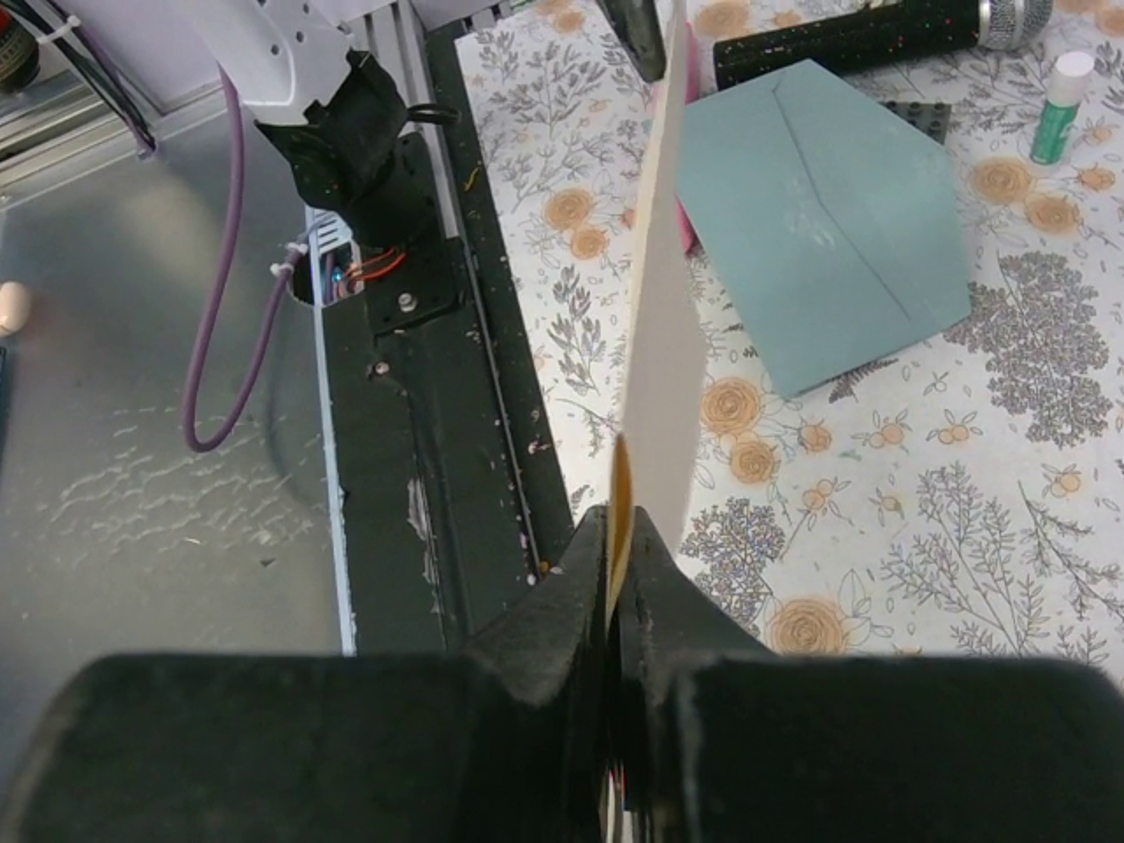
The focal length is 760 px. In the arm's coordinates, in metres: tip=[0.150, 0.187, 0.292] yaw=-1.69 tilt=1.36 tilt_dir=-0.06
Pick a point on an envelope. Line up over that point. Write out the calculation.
Envelope: at (814, 180)
Spot straight below the gripper: (760, 707)
Gap right in the image ~ 0.065 m
Gap up in the image ~ 0.324 m
Image right, in the arm's axes = (cos(yaw), sin(yaw)) = (cos(-1.69), sin(-1.69)) = (-0.119, -0.993)
Image up, in the arm's axes = (-sin(yaw), cos(yaw)) = (0.993, -0.119)
Move = gap right * image right + gap up * image up = 0.065 * (-0.119, -0.993) + 0.324 * (0.993, -0.119) = (0.314, -0.103) m
Goal = tip + move = (0.150, 0.187) + (0.314, -0.103) = (0.464, 0.084) m
Distance to move = sqrt(0.314**2 + (-0.103)**2) = 0.330 m
Lined up to begin with (within 0.02 m)? 0.330 >= 0.02, so no
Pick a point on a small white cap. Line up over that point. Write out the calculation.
Small white cap: at (1072, 65)
Spot straight below the gripper: (760, 707)
Gap right in the image ~ 0.211 m
Gap up in the image ~ 0.325 m
Image right, in the arm's axes = (cos(yaw), sin(yaw)) = (cos(-1.69), sin(-1.69)) = (-0.119, -0.993)
Image up, in the arm's axes = (-sin(yaw), cos(yaw)) = (0.993, -0.119)
Move = gap right * image right + gap up * image up = 0.211 * (-0.119, -0.993) + 0.325 * (0.993, -0.119) = (0.298, -0.248) m
Goal = tip + move = (0.150, 0.187) + (0.298, -0.248) = (0.448, -0.061) m
Distance to move = sqrt(0.298**2 + (-0.248)**2) = 0.388 m
Lined up to begin with (within 0.02 m)? 0.388 >= 0.02, so no
